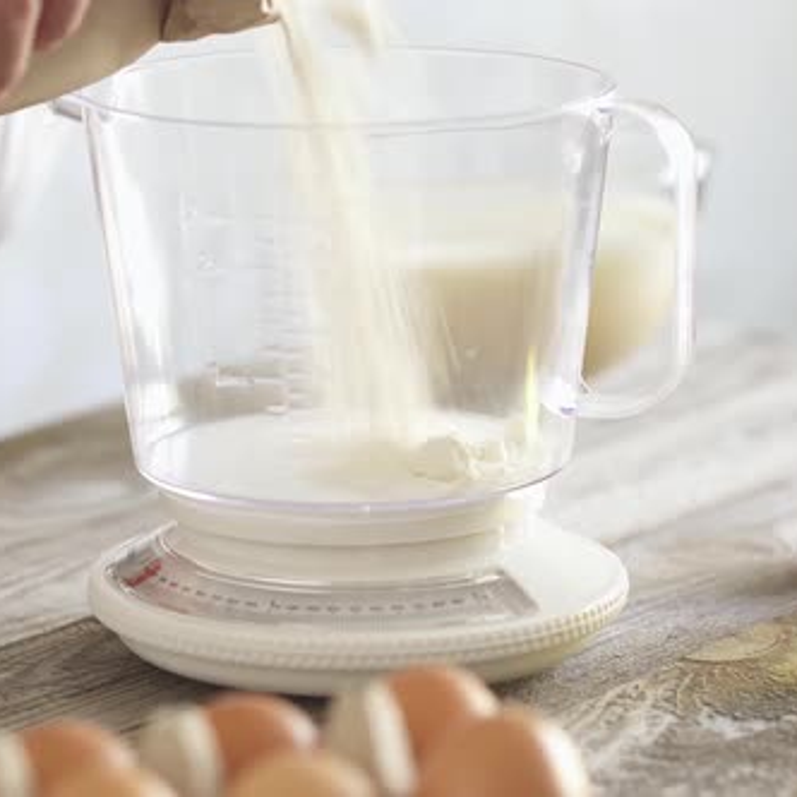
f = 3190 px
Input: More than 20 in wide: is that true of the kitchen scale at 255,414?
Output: no
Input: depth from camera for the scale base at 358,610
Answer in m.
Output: 1.111 m
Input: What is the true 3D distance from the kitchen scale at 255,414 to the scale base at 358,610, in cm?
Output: 8.6 cm
